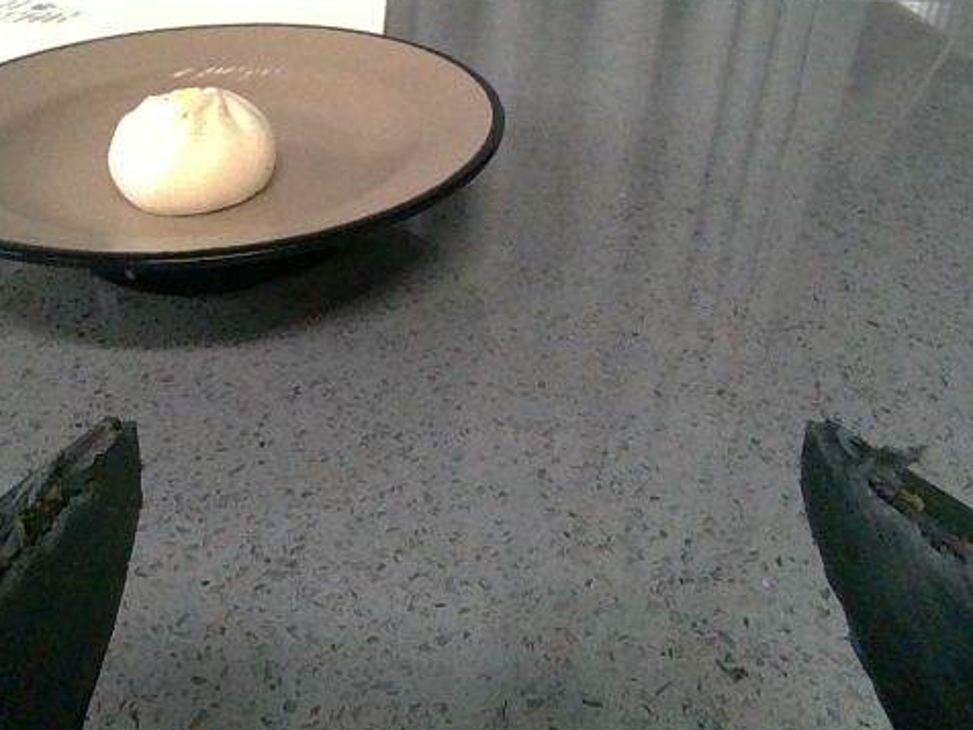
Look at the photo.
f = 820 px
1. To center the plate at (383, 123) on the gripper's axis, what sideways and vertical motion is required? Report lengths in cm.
To center the plate at (383, 123) on the tool axis, the gripper moves 1.0cm left and 5.2cm down.
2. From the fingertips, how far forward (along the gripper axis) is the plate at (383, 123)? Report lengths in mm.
To be level with the plate at (383, 123), the gripper must still advance 251mm.
